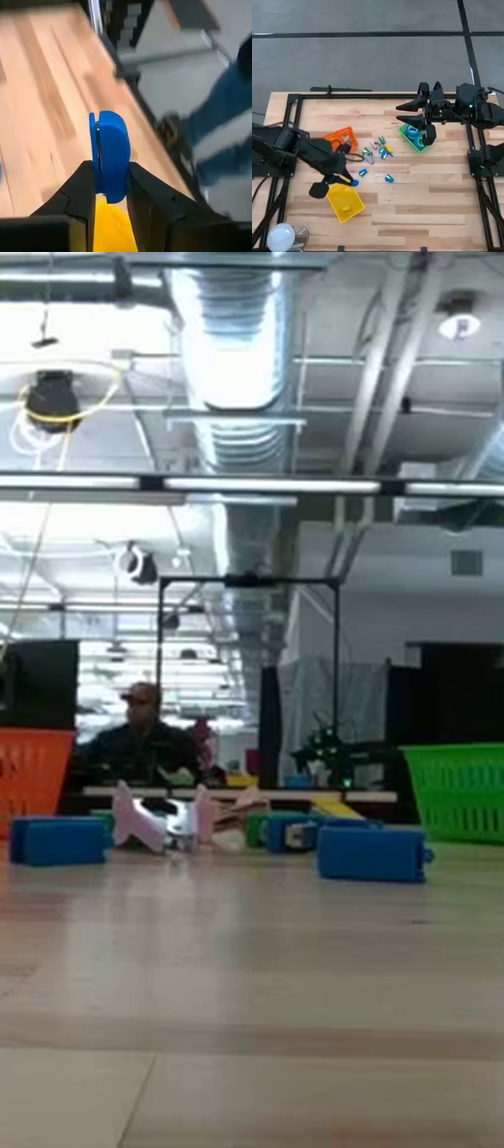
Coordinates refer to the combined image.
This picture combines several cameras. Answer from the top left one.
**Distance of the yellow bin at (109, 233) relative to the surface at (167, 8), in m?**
~2.375 m

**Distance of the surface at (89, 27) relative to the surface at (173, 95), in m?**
~1.214 m

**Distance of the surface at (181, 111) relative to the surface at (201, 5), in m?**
~1.419 m

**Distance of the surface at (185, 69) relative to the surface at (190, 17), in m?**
~0.721 m

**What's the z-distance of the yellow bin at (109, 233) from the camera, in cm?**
~34.8 cm

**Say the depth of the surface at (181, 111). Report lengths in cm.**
~167.5 cm

